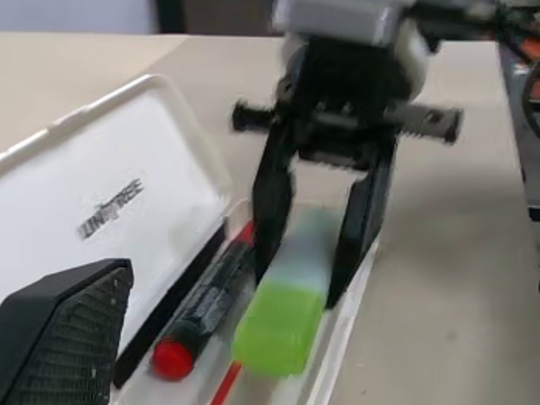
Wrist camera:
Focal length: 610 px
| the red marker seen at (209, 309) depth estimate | 26.8 cm. |
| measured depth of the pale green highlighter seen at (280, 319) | 22.5 cm. |
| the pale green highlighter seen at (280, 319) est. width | 2.7 cm. |
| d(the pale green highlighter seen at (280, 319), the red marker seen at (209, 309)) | 5.4 cm. |
